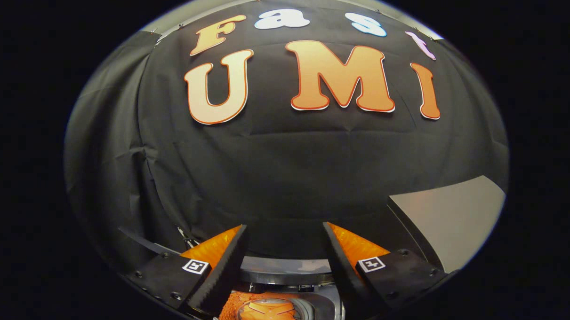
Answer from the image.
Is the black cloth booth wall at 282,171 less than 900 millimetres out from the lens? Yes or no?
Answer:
Yes.
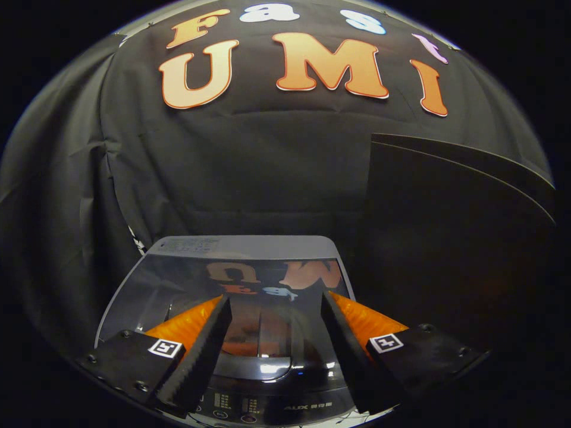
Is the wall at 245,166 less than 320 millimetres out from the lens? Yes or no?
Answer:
No.
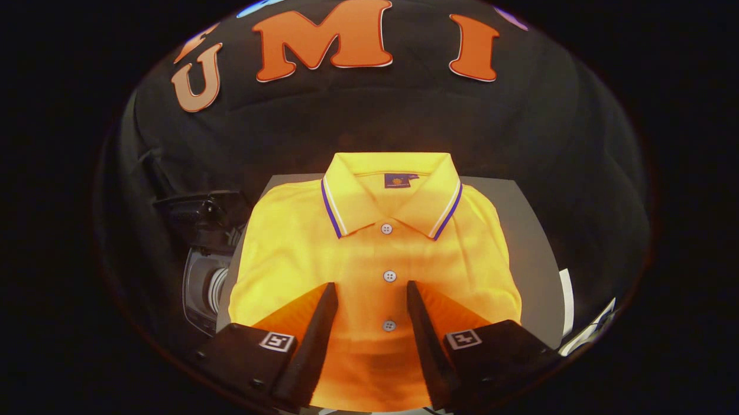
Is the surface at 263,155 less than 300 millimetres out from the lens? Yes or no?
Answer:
No.
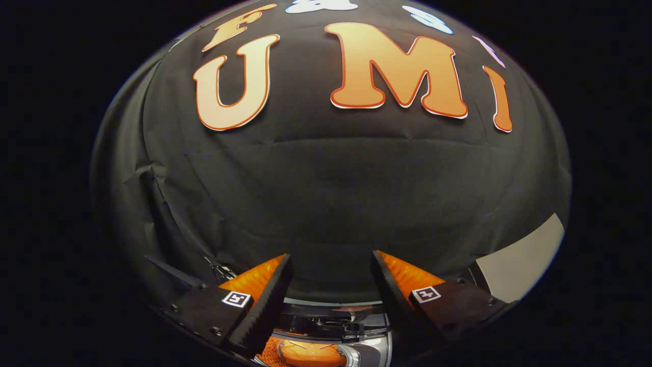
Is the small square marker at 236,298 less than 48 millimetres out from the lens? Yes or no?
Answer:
No.
